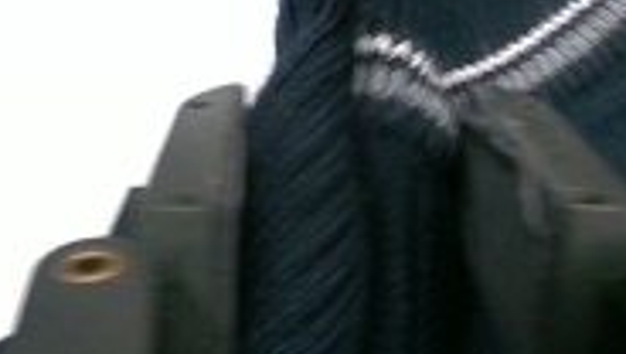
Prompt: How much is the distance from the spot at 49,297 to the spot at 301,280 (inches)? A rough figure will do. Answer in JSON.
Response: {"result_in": 1}

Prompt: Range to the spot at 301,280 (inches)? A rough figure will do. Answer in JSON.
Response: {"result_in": 3}

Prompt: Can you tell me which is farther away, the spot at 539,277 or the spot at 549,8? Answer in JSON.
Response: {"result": "spot at 549,8"}

